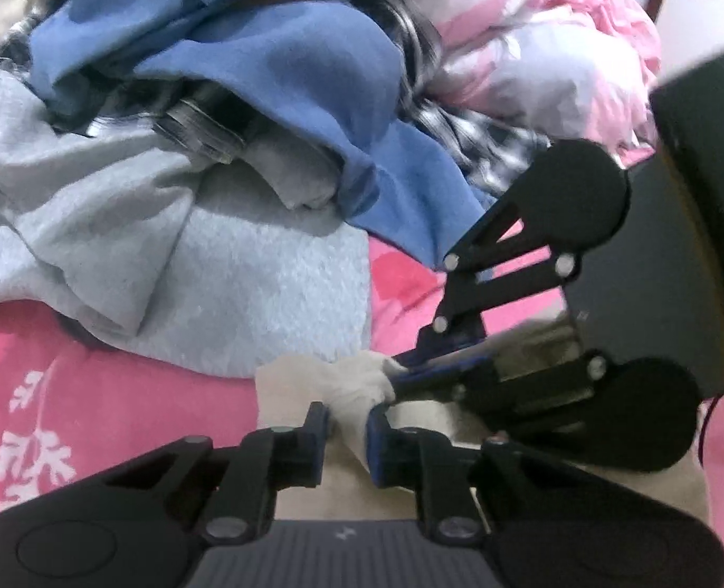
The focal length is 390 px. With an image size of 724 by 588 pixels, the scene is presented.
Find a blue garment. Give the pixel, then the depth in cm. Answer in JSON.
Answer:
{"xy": [298, 81], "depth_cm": 23.2}

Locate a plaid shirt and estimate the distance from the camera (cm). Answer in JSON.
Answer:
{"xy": [478, 134], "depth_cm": 38.7}

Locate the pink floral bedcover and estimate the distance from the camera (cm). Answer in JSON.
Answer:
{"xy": [50, 408], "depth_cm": 19.5}

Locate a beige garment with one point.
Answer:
(341,387)

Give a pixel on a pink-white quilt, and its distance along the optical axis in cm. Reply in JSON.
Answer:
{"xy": [552, 55], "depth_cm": 34.7}

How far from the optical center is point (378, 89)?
280 mm

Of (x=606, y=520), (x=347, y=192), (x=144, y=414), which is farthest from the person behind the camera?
(x=347, y=192)

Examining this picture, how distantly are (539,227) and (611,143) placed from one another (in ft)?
1.214

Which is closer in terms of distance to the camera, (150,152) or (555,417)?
(555,417)

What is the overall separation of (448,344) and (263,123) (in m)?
0.192

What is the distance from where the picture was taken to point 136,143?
0.232m

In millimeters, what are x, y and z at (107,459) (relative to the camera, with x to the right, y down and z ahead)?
(-153, 98, 184)

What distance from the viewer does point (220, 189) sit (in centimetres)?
27.0

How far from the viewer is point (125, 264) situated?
22.1 cm

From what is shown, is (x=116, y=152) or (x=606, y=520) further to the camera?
(x=116, y=152)

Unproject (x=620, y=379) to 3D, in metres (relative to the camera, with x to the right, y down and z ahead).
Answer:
(0.106, 0.033, 0.131)

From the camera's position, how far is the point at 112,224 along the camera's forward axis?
0.731 feet

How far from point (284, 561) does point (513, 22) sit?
1.631 ft

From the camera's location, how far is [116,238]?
8.72 inches

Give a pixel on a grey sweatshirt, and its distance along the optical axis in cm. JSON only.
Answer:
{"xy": [156, 234], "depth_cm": 23.9}

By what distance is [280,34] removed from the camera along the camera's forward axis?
8.32 inches

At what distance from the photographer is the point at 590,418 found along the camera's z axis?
14.3cm

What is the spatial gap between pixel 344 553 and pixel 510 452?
5.2 cm
